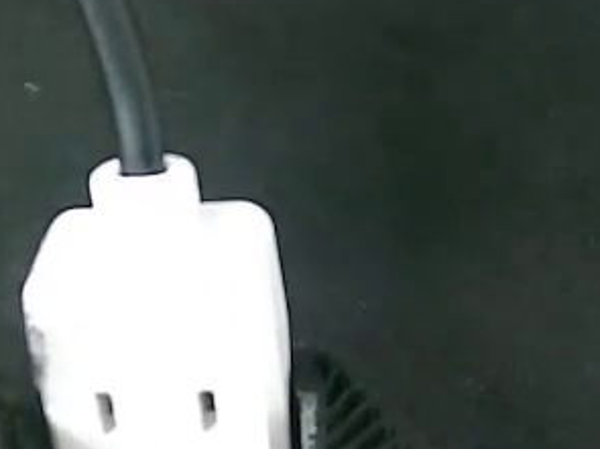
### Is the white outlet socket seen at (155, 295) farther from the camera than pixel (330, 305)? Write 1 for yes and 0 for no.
0

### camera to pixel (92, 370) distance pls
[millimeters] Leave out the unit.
115

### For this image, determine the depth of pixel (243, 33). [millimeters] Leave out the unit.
178

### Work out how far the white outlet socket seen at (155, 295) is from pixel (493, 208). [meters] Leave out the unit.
0.093

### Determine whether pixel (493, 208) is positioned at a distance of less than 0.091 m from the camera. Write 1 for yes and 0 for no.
0

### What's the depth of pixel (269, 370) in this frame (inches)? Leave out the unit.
4.6

